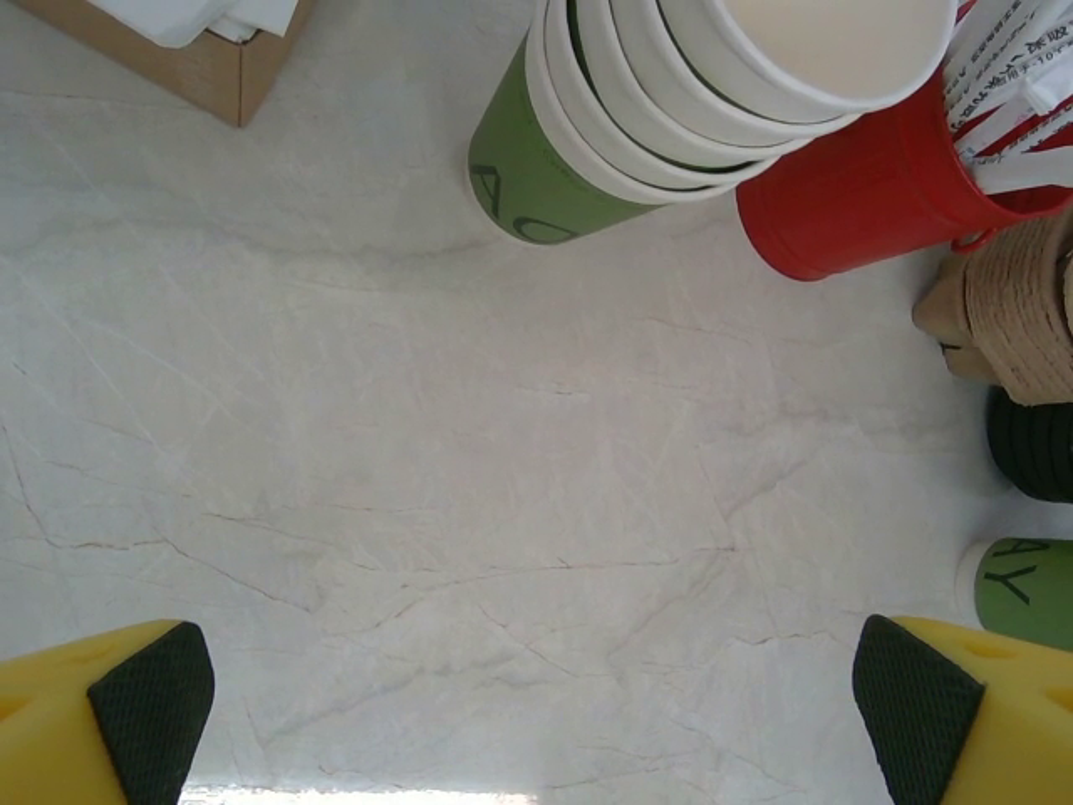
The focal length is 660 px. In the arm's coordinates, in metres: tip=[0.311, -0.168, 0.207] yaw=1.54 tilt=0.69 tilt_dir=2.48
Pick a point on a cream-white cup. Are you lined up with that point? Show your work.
Cream-white cup: at (792, 59)
Going straight down, the gripper lands at: (322, 531)
Gap right in the image: about 0.068 m
Gap up in the image: about 0.113 m
Image right, in the arm's axes = (cos(yaw), sin(yaw)) = (cos(1.54), sin(1.54)) = (0.031, 1.000)
Image up, in the arm's axes = (-sin(yaw), cos(yaw)) = (-1.000, 0.031)
Move = gap right * image right + gap up * image up = 0.068 * (0.031, 1.000) + 0.113 * (-1.000, 0.031) = (-0.111, 0.072) m
Target = tip + move = (0.311, -0.168) + (-0.111, 0.072) = (0.200, -0.096) m
Length of the move = sqrt((-0.111)^2 + 0.072^2) = 0.132 m
Lined up (within 0.02 m)? 0.132 >= 0.02, so no
